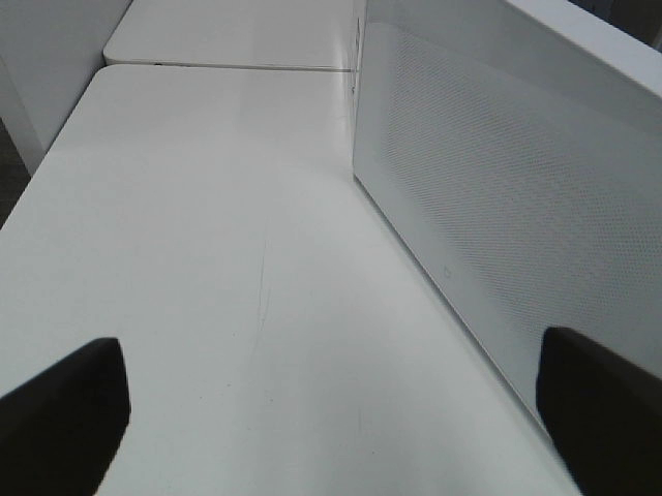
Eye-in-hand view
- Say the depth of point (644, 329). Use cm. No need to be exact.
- 26 cm
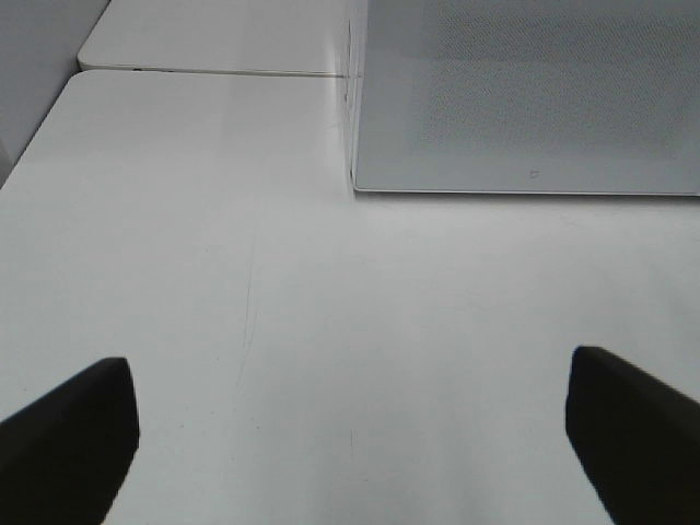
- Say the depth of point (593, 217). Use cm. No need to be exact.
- 54 cm
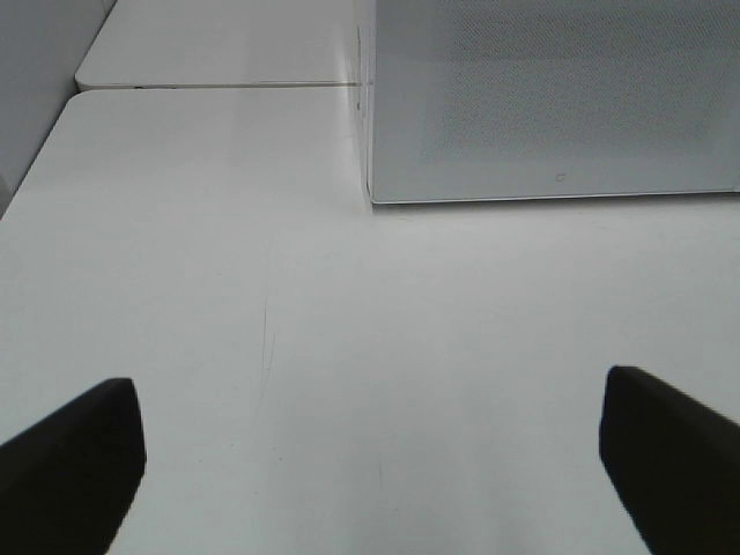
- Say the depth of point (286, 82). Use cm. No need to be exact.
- 69 cm
